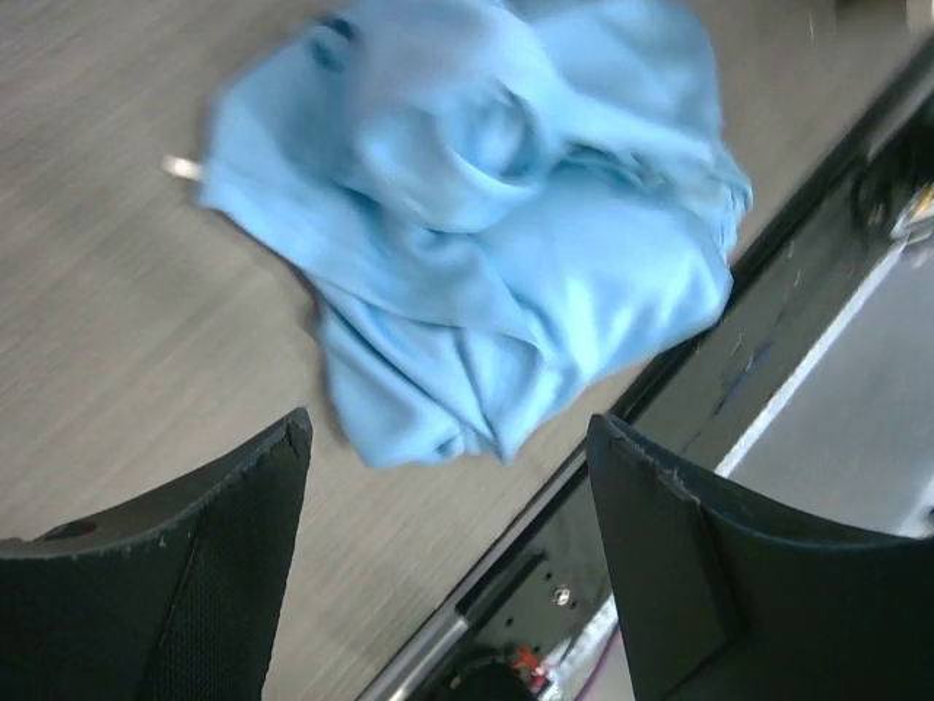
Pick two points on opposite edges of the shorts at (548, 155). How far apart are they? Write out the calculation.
Real span: about 24.7 cm
Opposite edges: (316, 302), (713, 52)
Apparent span = sqrt((713 - 316)^2 + (302 - 52)^2) = 469 px
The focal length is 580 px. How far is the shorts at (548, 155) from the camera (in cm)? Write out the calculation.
Distance from the camera = focal length * real span / apparent span = 580 * 24.7 / 469 = 30.5 cm
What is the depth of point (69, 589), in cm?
5.5
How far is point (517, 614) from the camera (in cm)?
38.9
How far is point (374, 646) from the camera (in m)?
0.343
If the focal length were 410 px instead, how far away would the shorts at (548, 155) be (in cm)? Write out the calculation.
Distance from the camera = focal length * real span / apparent span = 410 * 24.7 / 469 = 21.6 cm
